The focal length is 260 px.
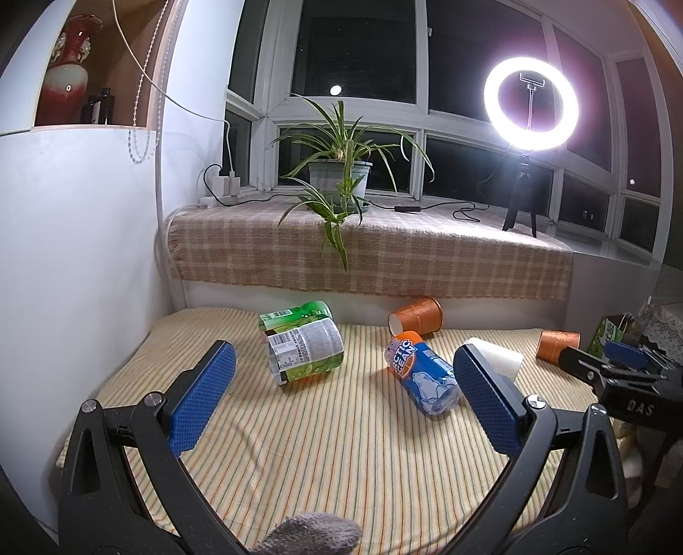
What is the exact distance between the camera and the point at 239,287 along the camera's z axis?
1.655 feet

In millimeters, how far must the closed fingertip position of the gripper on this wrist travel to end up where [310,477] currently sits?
199

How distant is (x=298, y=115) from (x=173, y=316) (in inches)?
38.96

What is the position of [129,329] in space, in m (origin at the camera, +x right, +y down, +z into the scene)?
(-0.406, 0.113, 0.369)

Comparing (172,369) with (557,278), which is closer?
(172,369)

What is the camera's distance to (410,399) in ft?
1.068

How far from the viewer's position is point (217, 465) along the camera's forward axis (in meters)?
0.201

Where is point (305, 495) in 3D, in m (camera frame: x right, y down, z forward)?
(-0.037, 0.221, 0.187)

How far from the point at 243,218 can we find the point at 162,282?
248mm

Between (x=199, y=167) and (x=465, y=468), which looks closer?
(x=465, y=468)

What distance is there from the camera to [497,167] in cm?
110.9

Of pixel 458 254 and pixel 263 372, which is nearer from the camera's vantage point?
pixel 263 372

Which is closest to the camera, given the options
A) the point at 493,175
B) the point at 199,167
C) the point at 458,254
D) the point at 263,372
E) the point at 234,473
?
the point at 234,473

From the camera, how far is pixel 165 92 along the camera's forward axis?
1.180 feet

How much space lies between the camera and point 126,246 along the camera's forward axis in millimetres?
363

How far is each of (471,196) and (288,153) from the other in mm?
922

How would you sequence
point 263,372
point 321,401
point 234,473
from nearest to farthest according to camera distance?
point 234,473 → point 321,401 → point 263,372

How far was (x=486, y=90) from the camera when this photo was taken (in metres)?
0.494

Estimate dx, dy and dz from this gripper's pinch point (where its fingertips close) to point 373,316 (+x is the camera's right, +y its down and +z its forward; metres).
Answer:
(0.062, 0.056, 0.382)

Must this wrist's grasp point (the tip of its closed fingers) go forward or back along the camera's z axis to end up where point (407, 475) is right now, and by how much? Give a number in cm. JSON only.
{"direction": "forward", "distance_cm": 8.2}

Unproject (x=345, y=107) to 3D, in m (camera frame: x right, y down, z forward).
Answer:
(0.011, -0.737, 1.026)

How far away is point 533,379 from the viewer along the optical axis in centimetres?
33.7

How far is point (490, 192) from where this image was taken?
116.1 centimetres

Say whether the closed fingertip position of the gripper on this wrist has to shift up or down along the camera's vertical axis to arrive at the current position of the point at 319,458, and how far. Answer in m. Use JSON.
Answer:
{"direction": "down", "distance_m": 0.170}

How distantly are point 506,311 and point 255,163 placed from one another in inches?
43.53

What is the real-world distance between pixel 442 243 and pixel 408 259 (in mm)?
69

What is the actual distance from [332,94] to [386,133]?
316 millimetres
